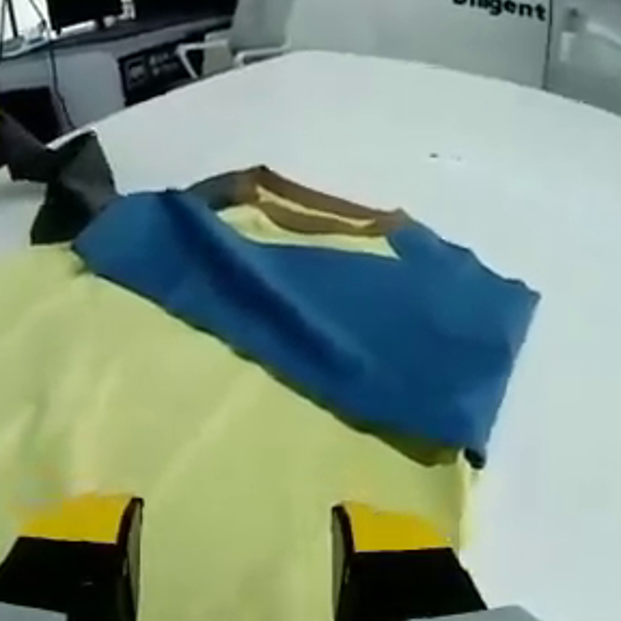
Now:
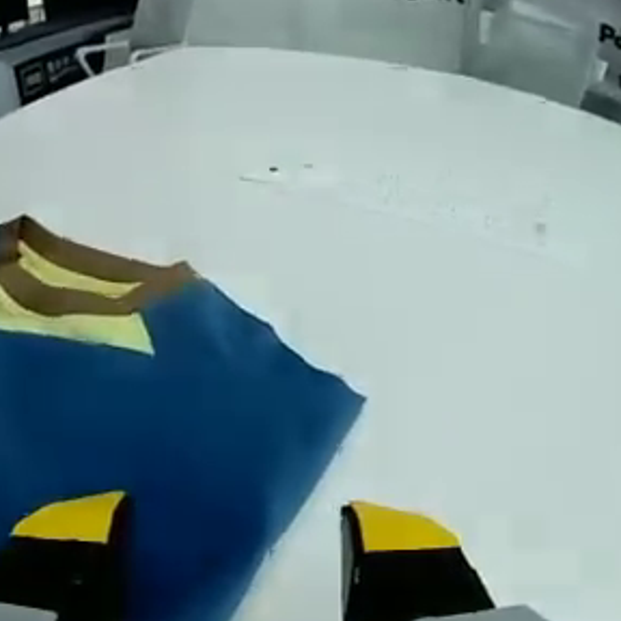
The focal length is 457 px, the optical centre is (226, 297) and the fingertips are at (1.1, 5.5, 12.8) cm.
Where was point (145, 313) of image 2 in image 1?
[388, 237]
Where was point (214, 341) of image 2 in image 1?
[441, 258]
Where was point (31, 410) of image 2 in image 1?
[326, 292]
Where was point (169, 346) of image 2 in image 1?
[410, 258]
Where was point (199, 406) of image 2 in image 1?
[445, 292]
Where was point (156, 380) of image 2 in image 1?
[409, 278]
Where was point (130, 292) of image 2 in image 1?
[370, 223]
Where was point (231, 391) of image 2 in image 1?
[461, 285]
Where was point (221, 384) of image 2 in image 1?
[453, 282]
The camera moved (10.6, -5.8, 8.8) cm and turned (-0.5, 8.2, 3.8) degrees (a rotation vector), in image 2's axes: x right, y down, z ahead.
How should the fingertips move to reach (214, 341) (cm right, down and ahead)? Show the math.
Same point in image 1: (441, 258)
Lens distortion: too large to triangulate
Depth by eye ≈ 21.2 cm
Right of the camera = (x − centre x) × depth ÷ focal length = (214 − 226) × 21.2 ÷ 457 = -0.6 cm
Down from the camera = (y − centre y) × depth ÷ focal length = (341 − 297) × 21.2 ÷ 457 = 2.0 cm
Offset = (right, down, depth) − fingertips = (-0.6, 2.0, 21.2) − (1.1, 5.5, 12.8) = (-1.7, -3.5, 8.4) cm
Would closing now pinch that exact spot? no
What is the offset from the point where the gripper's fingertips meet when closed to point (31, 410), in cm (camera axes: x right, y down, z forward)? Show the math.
Same point in image 1: (326, 292)
Lens distortion: too large to triangulate
Depth by eye ≈ 18.3 cm
Right of the camera ≈ -8.6 cm
Down from the camera ≈ 5.0 cm
Offset = (right, down, depth) − fingertips = (-8.6, 5.0, 18.3) − (1.1, 5.5, 12.8) = (-9.7, -0.5, 5.5) cm
Would closing now pinch that exact spot? no
